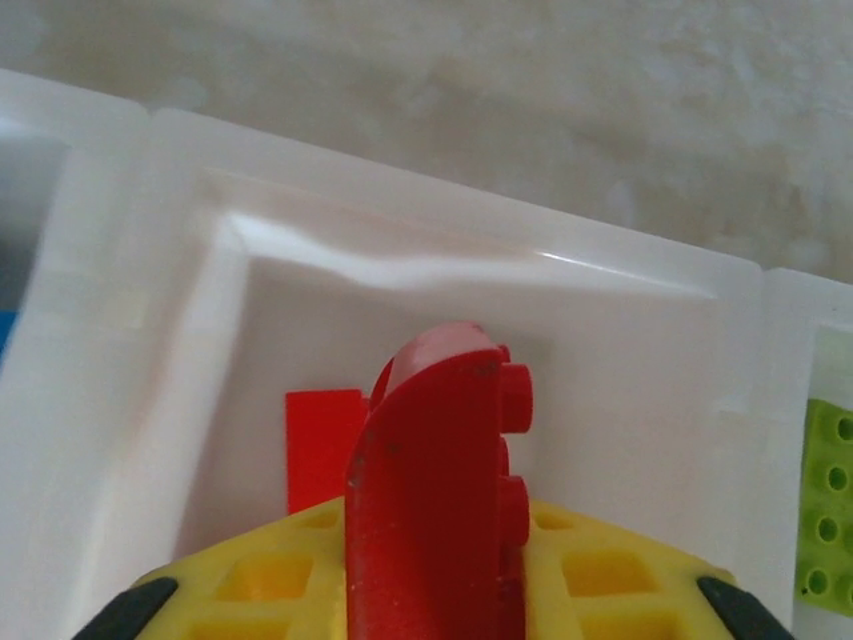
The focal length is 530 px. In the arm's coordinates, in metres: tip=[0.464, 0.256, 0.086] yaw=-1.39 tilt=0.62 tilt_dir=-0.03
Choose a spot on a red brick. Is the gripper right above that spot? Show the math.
Red brick: at (440, 454)
Where the gripper would land: (430, 523)
Offset right in the picture ≈ -0.003 m
Offset up in the picture ≈ 0.015 m
Picture right, in the arm's axes = (cos(yaw), sin(yaw)) = (cos(-1.39), sin(-1.39)) = (0.180, -0.984)
Picture up, in the arm's axes = (-sin(yaw), cos(yaw)) = (0.984, 0.180)
Move = offset right × picture right + offset up × picture up = -0.003 × (0.180, -0.984) + 0.015 × (0.984, 0.180) = (0.014, 0.006) m
New position = tip + move = (0.464, 0.256) + (0.014, 0.006) = (0.478, 0.262) m
Distance to move = √(0.014² + 0.006²) = 0.015 m
Lined up (within 0.02 m)? 0.015 < 0.02, so yes
